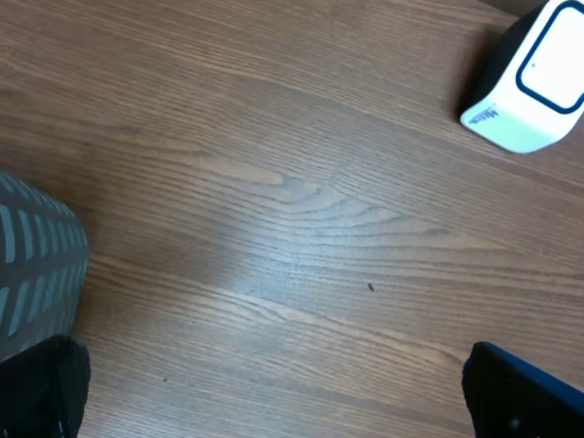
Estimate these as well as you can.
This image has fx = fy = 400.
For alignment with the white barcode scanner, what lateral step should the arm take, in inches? 10 in right
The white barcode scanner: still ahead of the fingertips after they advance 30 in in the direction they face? nope
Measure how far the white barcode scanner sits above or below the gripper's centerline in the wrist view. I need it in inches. 2 in up
